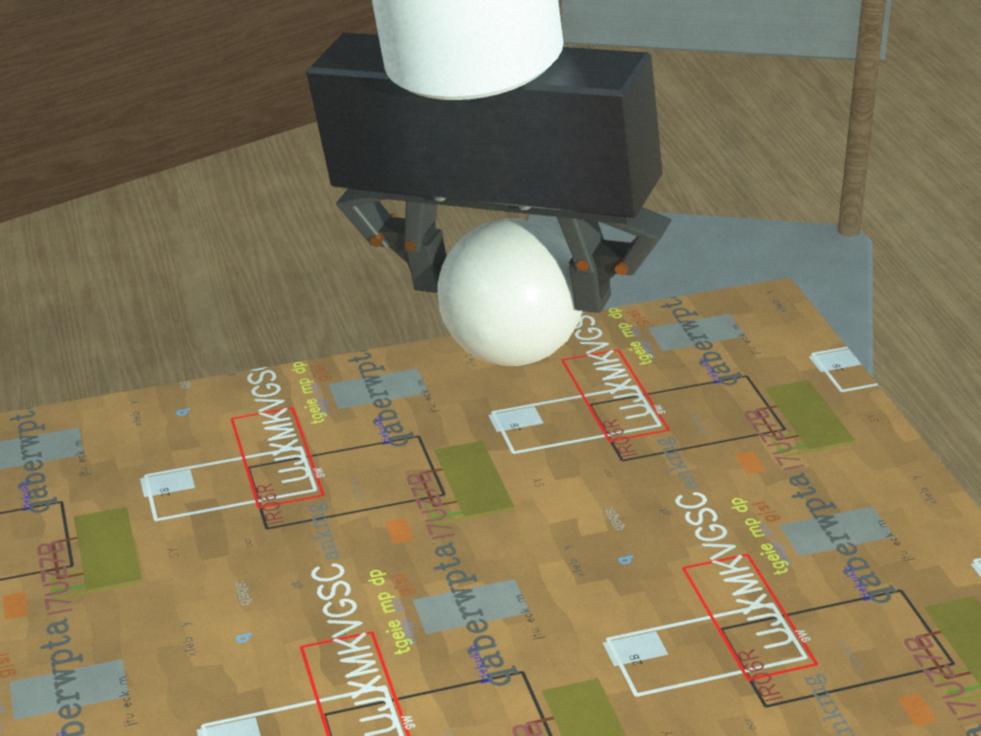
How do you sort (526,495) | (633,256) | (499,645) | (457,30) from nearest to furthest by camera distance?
(457,30) < (633,256) < (499,645) < (526,495)

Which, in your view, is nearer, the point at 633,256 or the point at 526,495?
the point at 633,256

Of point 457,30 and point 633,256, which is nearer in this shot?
point 457,30

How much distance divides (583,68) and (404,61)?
0.06 metres

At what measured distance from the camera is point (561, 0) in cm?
224.0

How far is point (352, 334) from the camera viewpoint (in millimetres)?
3010

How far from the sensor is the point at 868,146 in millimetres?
2274

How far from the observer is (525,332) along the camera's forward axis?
69.7 cm

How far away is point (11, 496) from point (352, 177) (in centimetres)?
53.3

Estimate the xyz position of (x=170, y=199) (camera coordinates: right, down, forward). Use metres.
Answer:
(-0.581, -0.305, 3.387)

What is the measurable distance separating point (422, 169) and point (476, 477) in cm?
49.6

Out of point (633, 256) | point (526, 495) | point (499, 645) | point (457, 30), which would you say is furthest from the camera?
point (526, 495)

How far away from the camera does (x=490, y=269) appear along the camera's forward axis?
69.4cm

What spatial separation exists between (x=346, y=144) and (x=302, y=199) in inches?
106.95

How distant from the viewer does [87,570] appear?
108.8cm

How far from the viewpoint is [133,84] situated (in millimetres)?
3356

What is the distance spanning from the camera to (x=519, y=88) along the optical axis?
0.64 metres

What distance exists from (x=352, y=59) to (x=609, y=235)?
1689 mm

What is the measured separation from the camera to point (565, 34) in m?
2.27

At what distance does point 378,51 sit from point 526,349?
0.12 m

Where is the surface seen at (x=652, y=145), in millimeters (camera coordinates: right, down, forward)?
(58, -79, 663)

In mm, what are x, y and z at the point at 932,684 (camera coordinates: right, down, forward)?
(237, 170, 1001)

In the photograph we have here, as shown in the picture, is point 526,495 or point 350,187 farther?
point 526,495
